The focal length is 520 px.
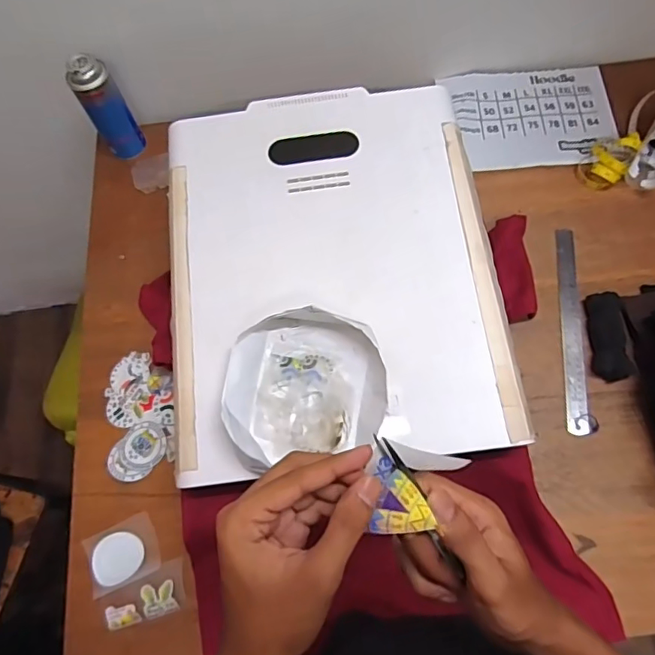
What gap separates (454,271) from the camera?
63.7 cm

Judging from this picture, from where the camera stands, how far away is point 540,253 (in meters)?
0.832

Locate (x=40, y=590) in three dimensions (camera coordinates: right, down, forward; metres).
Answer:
(-0.556, 0.508, 0.999)

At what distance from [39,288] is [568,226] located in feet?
5.889

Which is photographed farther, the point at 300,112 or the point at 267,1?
the point at 267,1

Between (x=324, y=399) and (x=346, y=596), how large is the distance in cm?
25.3

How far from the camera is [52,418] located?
1.474 meters

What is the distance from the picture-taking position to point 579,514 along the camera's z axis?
0.691m

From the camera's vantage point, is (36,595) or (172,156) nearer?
(172,156)

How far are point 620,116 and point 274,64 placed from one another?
2.351 feet

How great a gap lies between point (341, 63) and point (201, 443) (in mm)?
932

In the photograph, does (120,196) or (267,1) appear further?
(267,1)

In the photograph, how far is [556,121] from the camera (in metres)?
0.907

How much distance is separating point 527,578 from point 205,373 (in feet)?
1.341

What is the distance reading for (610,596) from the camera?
25.71 inches

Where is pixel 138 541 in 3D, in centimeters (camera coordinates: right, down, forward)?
(-25.9, 29.3, 70.7)

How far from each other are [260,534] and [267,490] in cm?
2.5

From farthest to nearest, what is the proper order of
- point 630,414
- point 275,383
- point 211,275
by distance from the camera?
1. point 630,414
2. point 211,275
3. point 275,383

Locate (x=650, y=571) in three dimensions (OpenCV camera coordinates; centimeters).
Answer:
(41.7, 31.6, 66.7)

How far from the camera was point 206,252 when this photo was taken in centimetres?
66.2

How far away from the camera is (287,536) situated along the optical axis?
0.336 meters

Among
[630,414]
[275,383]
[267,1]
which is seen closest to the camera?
[275,383]

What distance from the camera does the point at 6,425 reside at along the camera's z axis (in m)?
1.653
